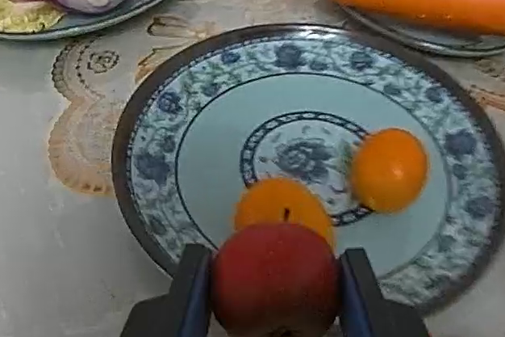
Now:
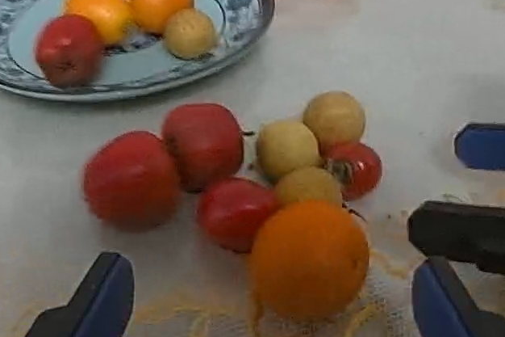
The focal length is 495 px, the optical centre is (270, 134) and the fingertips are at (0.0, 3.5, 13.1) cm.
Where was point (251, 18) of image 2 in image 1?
[481, 176]
